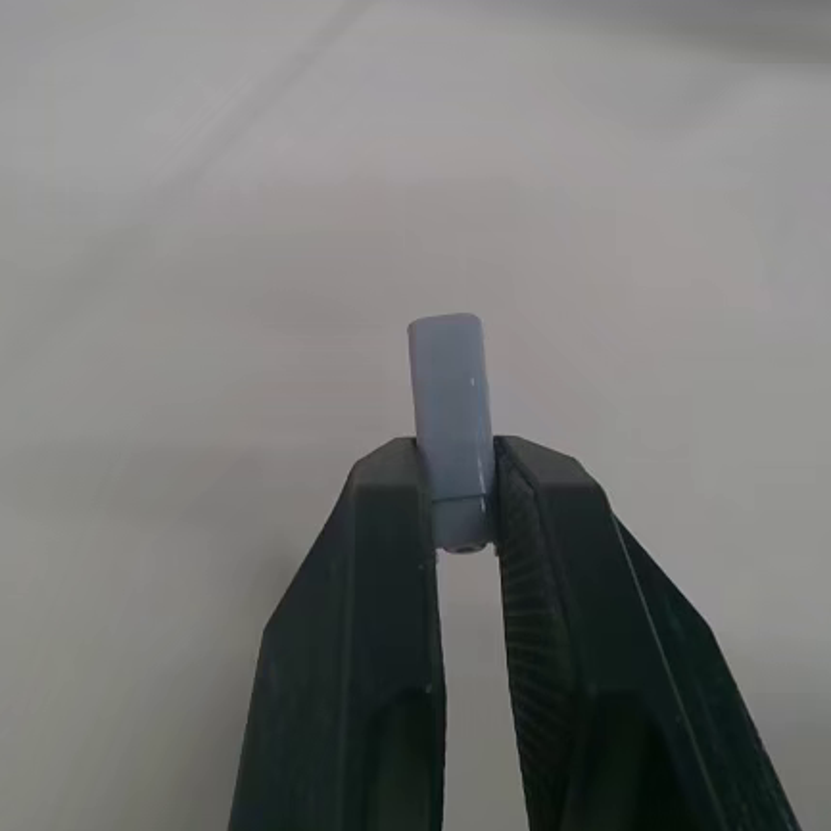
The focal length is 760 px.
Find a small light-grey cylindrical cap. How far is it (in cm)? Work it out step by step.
Position in the image: (448, 402)
Opposite edges: (443, 315), (465, 552)
Size in the image = sqrt((465 - 443)^2 + (552 - 315)^2) = 238 px
Actual size: about 3.0 cm
Distance from the camera = focal length * actual size / size in the image = 760 * 3.0 / 238 = 9.6 cm
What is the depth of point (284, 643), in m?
0.064
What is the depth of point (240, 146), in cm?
24.6
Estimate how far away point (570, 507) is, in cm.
7.4
